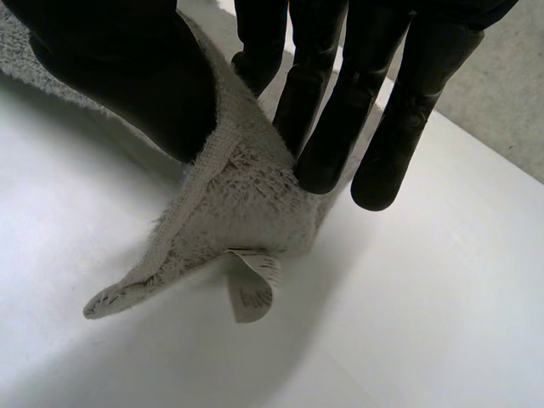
which one closer to camera, the point at x=498, y=191 or the point at x=516, y=20?
1: the point at x=516, y=20 2: the point at x=498, y=191
Answer:
2
Say how far the point at x=516, y=20 is from the point at x=498, y=191.
1: 159 cm 2: 49 cm 3: 27 cm 4: 88 cm
Answer:
3
I'm checking: the point at x=520, y=202 further than 20 cm from the camera?
1: No 2: Yes
Answer:
2
Camera-to-point at x=495, y=196 range?
1: 10 cm 2: 78 cm 3: 40 cm 4: 20 cm
Answer:
3
I'd like to know which is nearer the camera: the point at x=514, y=90 or the point at x=520, y=205.
1: the point at x=514, y=90 2: the point at x=520, y=205
Answer:
2
Estimate the camera's range to the point at x=443, y=121.
1: 24 cm 2: 11 cm 3: 116 cm 4: 53 cm
Answer:
4
